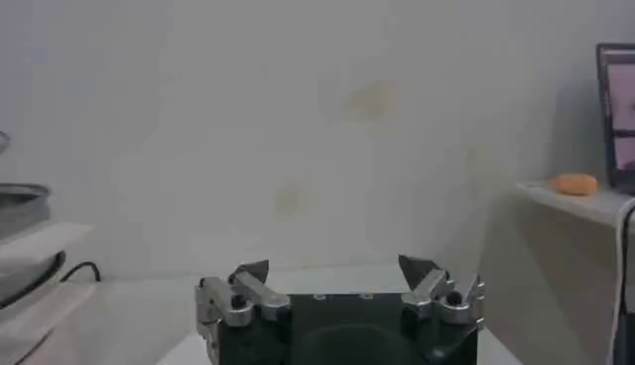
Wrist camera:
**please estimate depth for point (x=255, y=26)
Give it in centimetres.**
53.6

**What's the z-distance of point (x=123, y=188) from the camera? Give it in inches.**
22.4

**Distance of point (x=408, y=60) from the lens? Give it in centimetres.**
58.0

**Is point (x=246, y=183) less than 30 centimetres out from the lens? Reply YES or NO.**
NO

